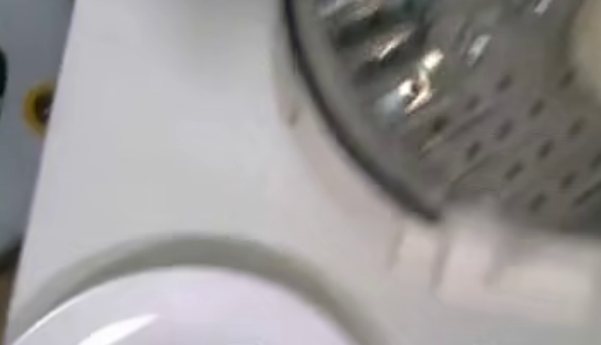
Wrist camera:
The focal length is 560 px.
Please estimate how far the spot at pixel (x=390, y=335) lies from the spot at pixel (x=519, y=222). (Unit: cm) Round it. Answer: 22
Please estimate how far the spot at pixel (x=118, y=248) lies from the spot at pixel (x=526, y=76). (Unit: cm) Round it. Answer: 31
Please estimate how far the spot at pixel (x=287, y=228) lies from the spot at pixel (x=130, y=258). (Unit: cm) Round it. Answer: 12
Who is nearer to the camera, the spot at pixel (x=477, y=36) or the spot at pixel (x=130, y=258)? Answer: spot at pixel (x=477, y=36)
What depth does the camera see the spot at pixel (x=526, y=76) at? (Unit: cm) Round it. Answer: 33
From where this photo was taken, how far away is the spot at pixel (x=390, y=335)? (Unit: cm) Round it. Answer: 44
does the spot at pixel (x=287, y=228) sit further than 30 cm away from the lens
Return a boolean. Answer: true
